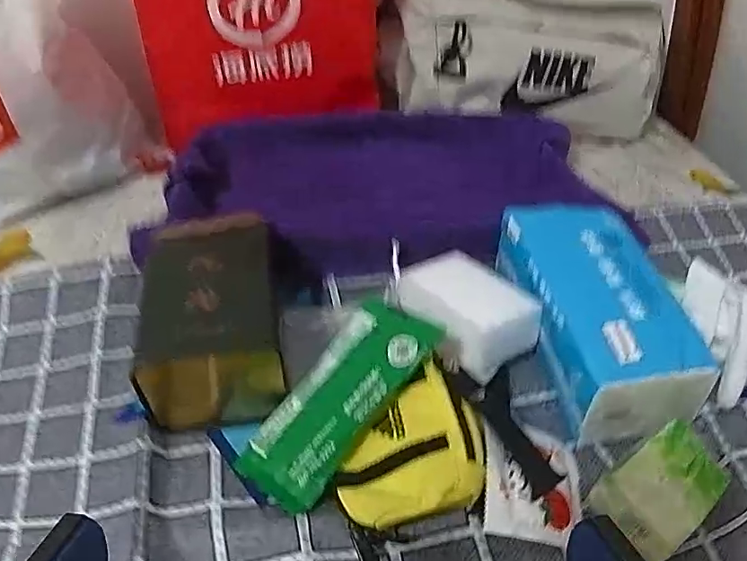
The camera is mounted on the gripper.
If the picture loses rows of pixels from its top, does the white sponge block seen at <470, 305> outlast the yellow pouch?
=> no
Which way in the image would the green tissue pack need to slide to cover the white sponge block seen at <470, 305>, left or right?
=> left
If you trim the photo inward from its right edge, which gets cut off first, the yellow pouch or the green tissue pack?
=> the green tissue pack
